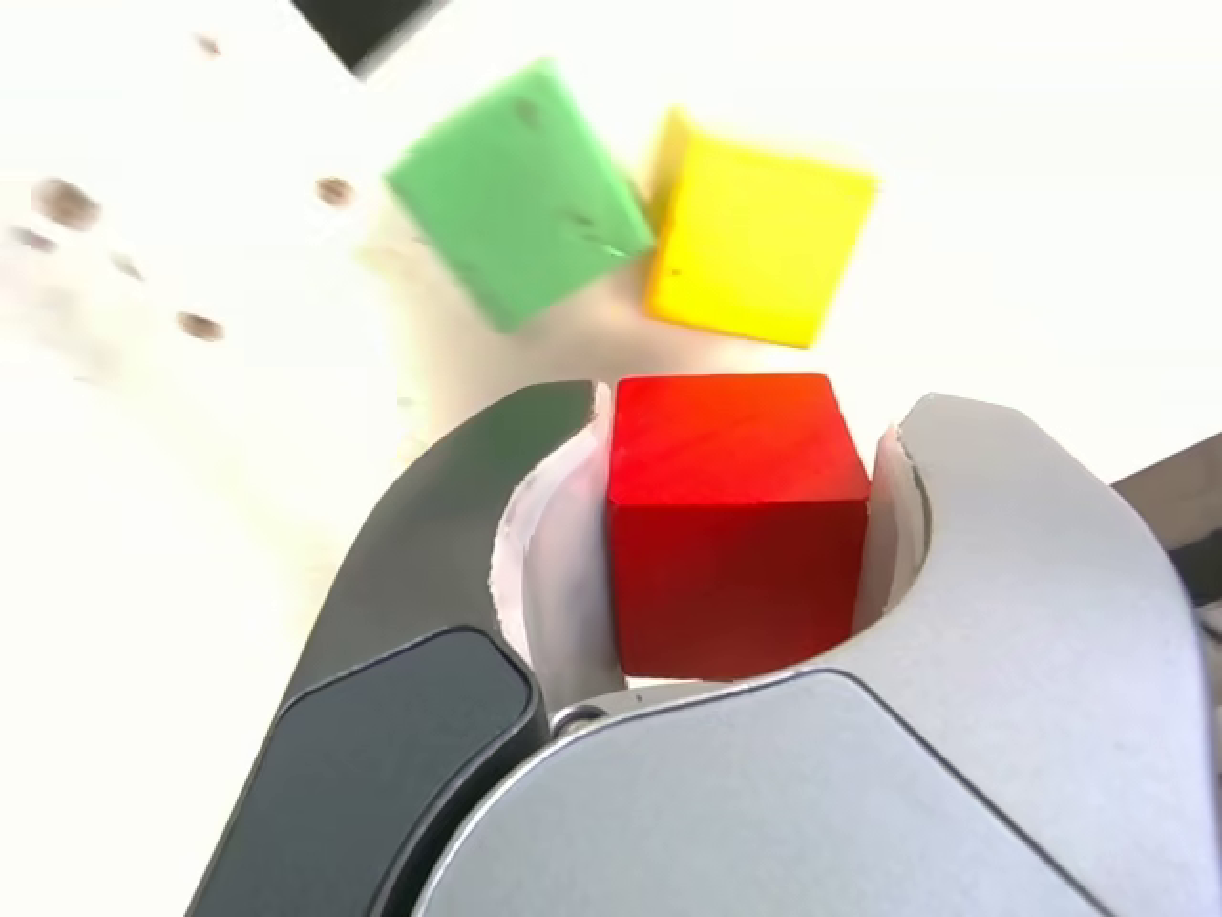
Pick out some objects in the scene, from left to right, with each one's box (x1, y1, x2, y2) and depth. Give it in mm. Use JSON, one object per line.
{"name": "green cube", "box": [386, 61, 653, 331], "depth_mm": 149}
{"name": "yellow cube", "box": [647, 130, 876, 348], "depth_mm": 156}

